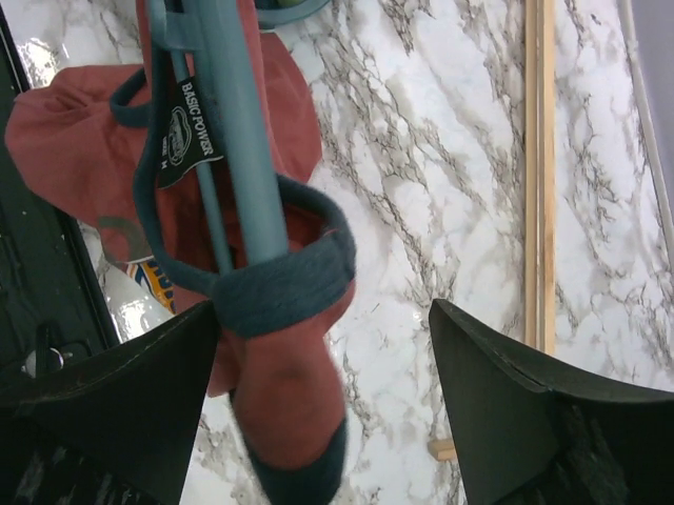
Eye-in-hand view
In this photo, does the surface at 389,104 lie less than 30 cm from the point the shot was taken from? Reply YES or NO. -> NO.
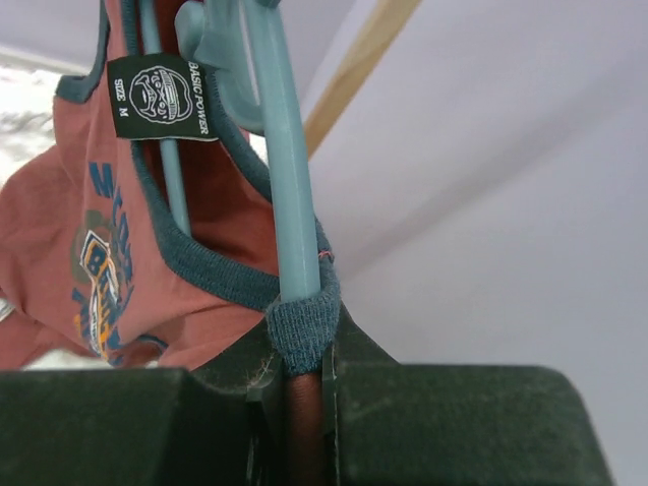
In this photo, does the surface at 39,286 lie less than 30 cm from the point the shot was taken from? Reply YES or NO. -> NO.
